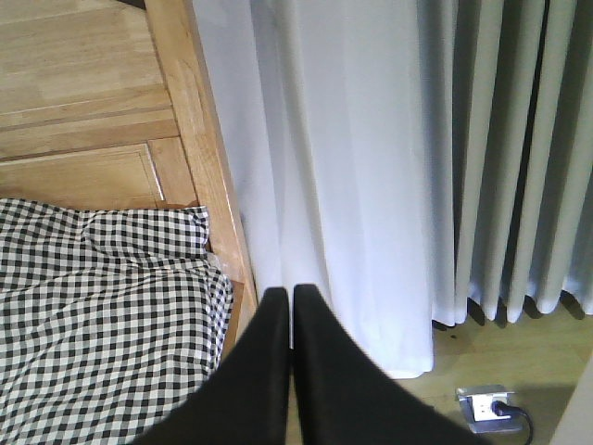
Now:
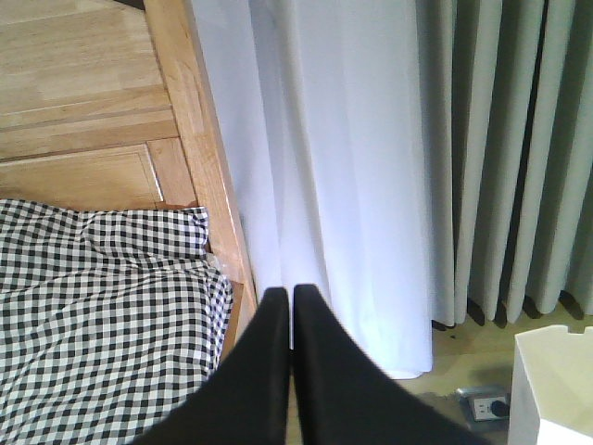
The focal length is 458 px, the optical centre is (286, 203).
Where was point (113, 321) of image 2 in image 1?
[113, 320]
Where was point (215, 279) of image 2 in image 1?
[215, 278]
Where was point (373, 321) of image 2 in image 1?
[374, 321]
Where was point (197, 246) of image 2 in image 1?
[198, 245]
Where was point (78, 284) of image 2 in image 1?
[78, 283]
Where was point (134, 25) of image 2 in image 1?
[135, 24]
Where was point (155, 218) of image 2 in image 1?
[155, 217]
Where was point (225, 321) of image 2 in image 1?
[226, 320]
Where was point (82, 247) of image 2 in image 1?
[82, 247]
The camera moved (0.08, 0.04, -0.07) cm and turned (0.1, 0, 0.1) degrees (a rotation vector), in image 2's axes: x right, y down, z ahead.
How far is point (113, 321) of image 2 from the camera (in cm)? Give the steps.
Match in image 1: (113, 320)
Lens distortion: small
With the camera's turn undone = (113, 320) rotated by (-0.1, 0, -0.1) degrees = (113, 321)
Shift in x = 113 − 113 = 0 px, too small to triangulate
Estimated depth ≈ 73.3 cm
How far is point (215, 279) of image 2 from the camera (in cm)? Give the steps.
Match in image 1: (215, 278)
Lens distortion: small
With the camera's turn undone = (215, 278) rotated by (-0.1, 0, -0.1) degrees = (215, 279)
Shift in x = 215 − 215 = 0 px, too small to triangulate
Estimated depth ≈ 88.2 cm
